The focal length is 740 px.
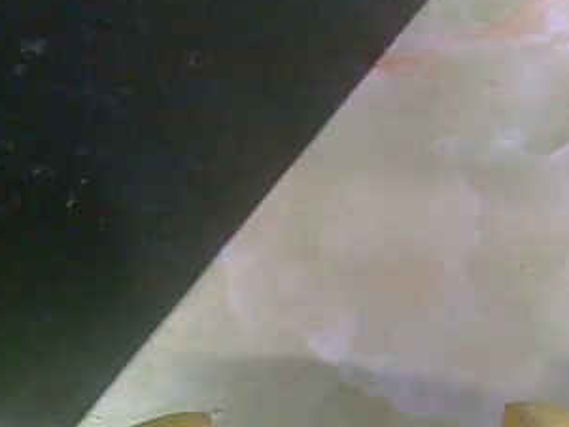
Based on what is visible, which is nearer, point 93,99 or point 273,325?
point 93,99

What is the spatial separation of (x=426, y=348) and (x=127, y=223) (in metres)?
0.048

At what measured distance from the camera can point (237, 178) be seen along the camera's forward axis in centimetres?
11.4

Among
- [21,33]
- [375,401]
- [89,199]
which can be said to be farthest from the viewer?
[375,401]

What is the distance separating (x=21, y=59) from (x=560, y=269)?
8.3cm

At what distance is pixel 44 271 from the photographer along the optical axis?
0.088 metres

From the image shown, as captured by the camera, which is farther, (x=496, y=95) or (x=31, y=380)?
(x=496, y=95)

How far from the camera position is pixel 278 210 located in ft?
0.408

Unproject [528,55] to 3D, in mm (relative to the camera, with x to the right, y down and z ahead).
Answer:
(43, -28, 126)

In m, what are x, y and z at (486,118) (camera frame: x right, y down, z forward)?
(0.035, -0.016, 0.123)

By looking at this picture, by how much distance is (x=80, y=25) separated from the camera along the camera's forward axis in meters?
0.071

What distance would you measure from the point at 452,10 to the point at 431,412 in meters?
0.071

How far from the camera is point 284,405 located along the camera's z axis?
0.113m

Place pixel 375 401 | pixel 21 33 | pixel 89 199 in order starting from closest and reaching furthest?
pixel 21 33
pixel 89 199
pixel 375 401

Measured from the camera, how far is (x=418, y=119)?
4.94 inches

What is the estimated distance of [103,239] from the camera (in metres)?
0.094

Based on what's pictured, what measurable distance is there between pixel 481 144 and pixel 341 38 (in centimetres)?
3.0

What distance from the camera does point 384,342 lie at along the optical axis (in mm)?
113

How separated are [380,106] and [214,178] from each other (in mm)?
36

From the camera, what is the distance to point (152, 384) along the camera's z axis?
118mm

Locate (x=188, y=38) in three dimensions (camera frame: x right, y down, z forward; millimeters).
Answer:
(-11, -20, 85)

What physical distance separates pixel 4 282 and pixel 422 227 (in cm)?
6.3

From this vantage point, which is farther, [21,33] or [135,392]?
[135,392]
